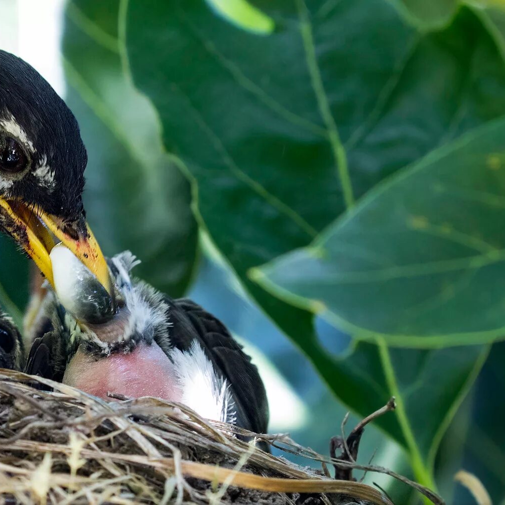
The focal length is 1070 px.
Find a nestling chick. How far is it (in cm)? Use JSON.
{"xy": [142, 346], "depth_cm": 20.4}
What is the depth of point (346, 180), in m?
0.227
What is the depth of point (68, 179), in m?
0.197
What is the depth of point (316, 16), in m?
0.221
